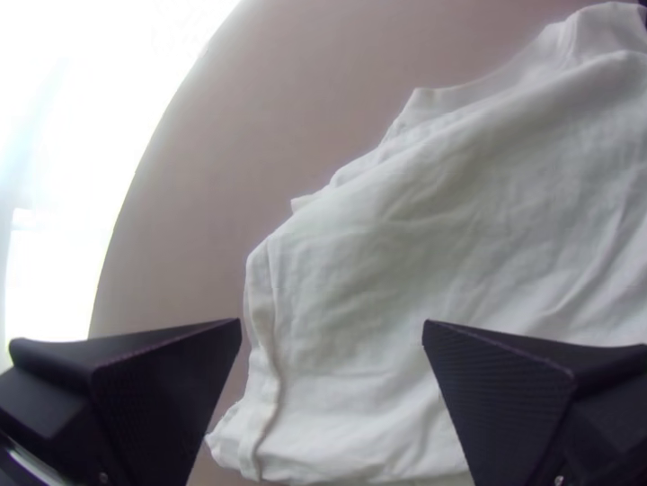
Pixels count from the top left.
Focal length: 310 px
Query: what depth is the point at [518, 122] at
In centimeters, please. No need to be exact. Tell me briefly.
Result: Relative to the camera, the point at [518, 122] sits at a depth of 16 cm.
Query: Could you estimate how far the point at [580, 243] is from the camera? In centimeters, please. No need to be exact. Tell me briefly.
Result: Along the camera's viewing axis, the point at [580, 243] is 14 cm out.
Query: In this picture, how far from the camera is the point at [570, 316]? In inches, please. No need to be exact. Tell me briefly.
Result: The camera is separated from the point at [570, 316] by 5 in.
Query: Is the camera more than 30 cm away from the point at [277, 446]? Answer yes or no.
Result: No.
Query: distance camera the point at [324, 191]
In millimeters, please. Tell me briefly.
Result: The camera is separated from the point at [324, 191] by 228 mm.
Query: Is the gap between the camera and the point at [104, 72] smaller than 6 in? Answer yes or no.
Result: No.
